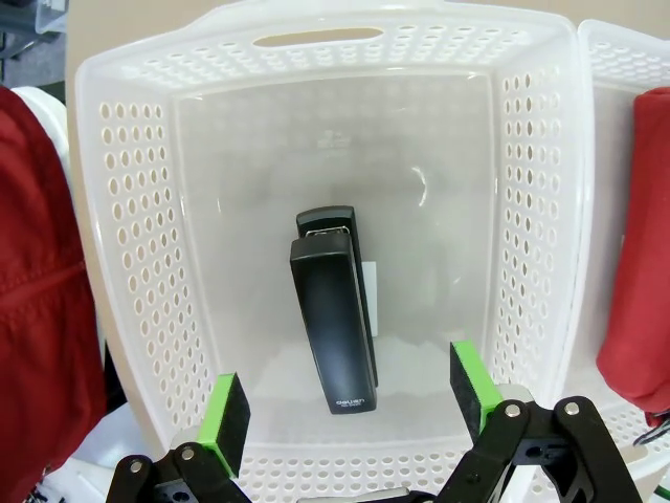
Between the point at (205, 178) and the point at (545, 56), the greater distance from the camera belongs to the point at (205, 178).
The z-distance from the camera to the stapler at (335, 326) is 166 millimeters.
Relative to the camera, the point at (572, 202) sits at a depth of 135 millimeters.
Comparing how far the point at (205, 175) and the point at (514, 43) are from the camera, the farther is the point at (205, 175).
